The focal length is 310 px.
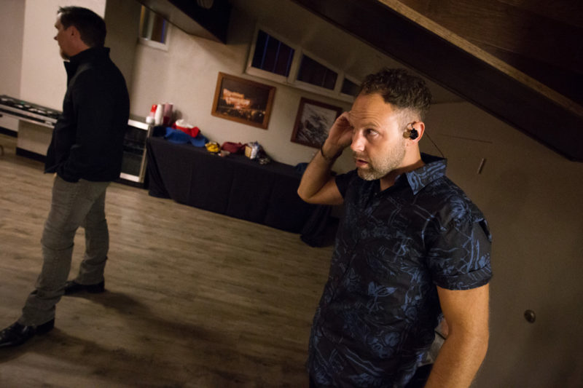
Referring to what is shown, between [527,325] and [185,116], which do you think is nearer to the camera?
[527,325]

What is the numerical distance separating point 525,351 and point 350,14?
1605 millimetres

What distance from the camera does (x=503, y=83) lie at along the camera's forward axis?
0.91 meters

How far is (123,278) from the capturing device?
8.31 ft

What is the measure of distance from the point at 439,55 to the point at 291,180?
3.32 meters

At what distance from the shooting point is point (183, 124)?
4.87m

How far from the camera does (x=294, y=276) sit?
3250 millimetres

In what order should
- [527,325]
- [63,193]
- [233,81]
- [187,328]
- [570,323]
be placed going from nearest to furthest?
[570,323] → [527,325] → [63,193] → [187,328] → [233,81]

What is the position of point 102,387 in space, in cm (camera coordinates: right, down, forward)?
(-101, 104, 164)

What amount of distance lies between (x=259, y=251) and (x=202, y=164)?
1.60m

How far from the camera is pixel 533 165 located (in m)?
1.52

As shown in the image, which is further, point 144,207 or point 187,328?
point 144,207

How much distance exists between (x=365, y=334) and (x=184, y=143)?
4.25m

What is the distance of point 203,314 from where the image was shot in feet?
7.76

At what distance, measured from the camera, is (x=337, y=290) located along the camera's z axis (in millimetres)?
1053

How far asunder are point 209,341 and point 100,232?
1077 mm

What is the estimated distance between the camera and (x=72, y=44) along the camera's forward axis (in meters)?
1.74

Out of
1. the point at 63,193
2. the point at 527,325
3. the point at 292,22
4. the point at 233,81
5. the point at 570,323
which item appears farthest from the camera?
the point at 233,81

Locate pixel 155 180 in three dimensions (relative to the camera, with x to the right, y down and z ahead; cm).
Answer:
(-197, -20, 445)

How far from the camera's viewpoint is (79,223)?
1.84 metres

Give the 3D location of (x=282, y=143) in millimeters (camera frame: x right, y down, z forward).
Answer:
(-155, -856, 5219)

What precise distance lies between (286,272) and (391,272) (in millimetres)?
2494

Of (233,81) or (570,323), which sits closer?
(570,323)
